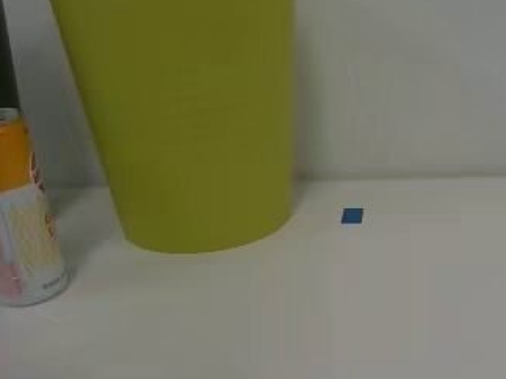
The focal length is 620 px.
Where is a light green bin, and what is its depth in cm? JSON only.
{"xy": [187, 97], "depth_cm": 44.6}
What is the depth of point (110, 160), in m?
0.49
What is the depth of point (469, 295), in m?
0.43
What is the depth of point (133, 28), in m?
0.42
